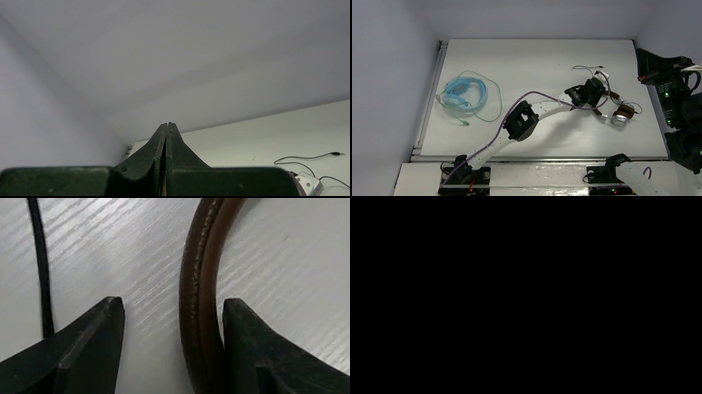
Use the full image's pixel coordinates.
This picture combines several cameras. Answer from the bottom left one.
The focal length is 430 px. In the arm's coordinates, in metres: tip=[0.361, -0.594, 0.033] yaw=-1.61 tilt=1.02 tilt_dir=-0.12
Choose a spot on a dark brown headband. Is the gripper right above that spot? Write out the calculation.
Dark brown headband: pixel (206, 232)
Where the gripper would land: (170, 305)
Offset right in the picture ≈ 0.009 m
Offset up in the picture ≈ 0.022 m
Picture right, in the arm's axes = (cos(yaw), sin(yaw)) = (cos(-1.61), sin(-1.61)) = (-0.039, -0.999)
Picture up, in the arm's axes = (-sin(yaw), cos(yaw)) = (0.999, -0.039)
Move = offset right × picture right + offset up × picture up = 0.009 × (-0.039, -0.999) + 0.022 × (0.999, -0.039) = (0.022, -0.010) m
Target = tip + move = (0.361, -0.594) + (0.022, -0.010) = (0.383, -0.604) m
Length of the move = √(0.022² + (-0.010)²) = 0.024 m
Lined up (within 0.02 m)? 0.024 ≥ 0.02, so no
